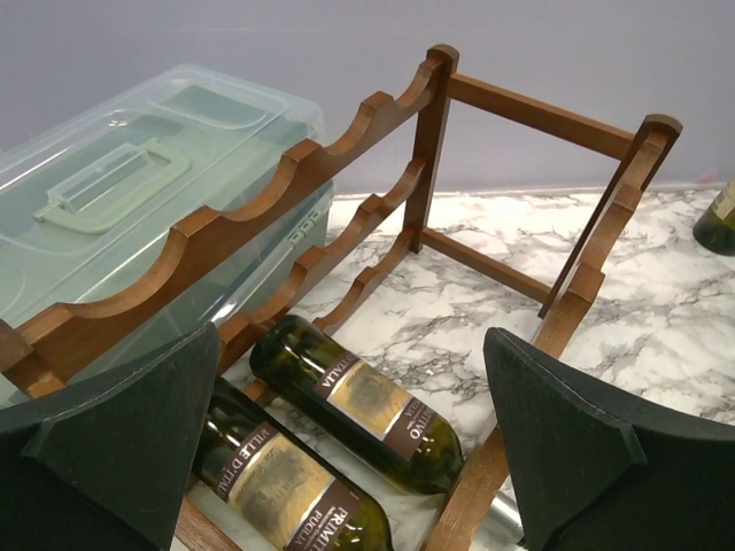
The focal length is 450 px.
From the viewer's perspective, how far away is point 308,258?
1.317ft

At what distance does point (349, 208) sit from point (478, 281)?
0.738 feet

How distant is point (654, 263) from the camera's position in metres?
0.639

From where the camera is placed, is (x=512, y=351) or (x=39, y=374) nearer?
(x=512, y=351)

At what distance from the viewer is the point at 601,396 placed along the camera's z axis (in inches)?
3.47

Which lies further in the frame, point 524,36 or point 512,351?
point 524,36

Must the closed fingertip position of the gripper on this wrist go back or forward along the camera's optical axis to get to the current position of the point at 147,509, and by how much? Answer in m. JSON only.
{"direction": "back", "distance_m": 0.047}

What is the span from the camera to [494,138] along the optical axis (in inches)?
26.39

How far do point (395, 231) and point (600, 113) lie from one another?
1.152 ft

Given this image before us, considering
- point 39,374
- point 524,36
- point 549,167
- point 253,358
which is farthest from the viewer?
point 549,167

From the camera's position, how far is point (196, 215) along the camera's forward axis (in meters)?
0.270

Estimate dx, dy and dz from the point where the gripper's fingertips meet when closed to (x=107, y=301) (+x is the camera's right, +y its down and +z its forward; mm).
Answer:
(-134, -8, 89)

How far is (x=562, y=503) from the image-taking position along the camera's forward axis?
0.297 feet

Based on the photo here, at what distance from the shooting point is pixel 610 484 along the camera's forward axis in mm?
72

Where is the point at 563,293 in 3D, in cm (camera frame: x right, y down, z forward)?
(10.8, 0.7, 25.2)

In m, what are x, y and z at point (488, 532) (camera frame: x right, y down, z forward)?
(0.105, 0.224, 0.398)

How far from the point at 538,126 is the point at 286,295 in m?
0.279

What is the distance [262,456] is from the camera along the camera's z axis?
1.139 feet

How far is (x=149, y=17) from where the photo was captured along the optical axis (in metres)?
0.493

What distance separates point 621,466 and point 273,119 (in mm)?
434

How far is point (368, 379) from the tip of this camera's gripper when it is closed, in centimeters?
25.9

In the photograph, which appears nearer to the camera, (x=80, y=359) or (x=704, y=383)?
(x=80, y=359)

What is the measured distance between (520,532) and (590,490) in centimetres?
34.2

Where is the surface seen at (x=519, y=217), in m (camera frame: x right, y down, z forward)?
(0.228, -0.097, 0.690)

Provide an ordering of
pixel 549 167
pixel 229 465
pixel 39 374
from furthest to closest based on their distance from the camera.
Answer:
pixel 549 167, pixel 229 465, pixel 39 374

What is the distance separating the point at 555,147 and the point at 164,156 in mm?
566

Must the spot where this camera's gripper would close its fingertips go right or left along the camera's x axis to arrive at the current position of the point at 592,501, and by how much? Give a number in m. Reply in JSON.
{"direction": "right", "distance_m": 0.045}
